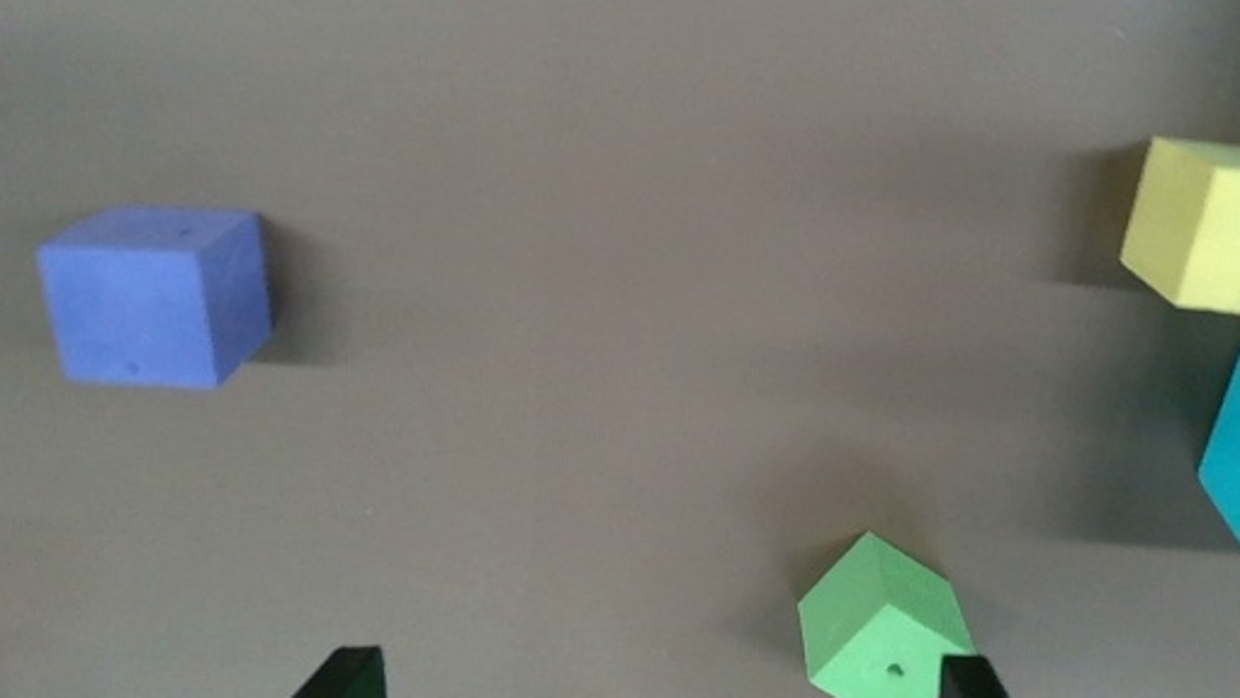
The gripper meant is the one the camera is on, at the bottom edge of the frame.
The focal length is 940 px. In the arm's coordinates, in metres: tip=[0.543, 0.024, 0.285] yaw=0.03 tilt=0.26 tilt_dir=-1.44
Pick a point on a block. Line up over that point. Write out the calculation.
Block: at (156, 290)
Spot straight below the gripper: (686, 231)
Gap right in the picture ≈ -0.212 m
Gap up in the picture ≈ -0.005 m
Picture right, in the arm's axes = (cos(yaw), sin(yaw)) = (cos(0.03), sin(0.03)) = (1.000, 0.030)
Picture up, in the arm's axes = (-sin(yaw), cos(yaw)) = (-0.030, 1.000)
Move = gap right * picture right + gap up * picture up = -0.212 * (1.000, 0.030) + (-0.005) * (-0.030, 1.000) = (-0.212, -0.011) m
Target = tip + move = (0.543, 0.024) + (-0.212, -0.011) = (0.331, 0.013) m
Distance to move = sqrt((-0.212)^2 + (-0.011)^2) = 0.212 m
Lined up before the move (within 0.02 m)? 0.212 >= 0.02, so no
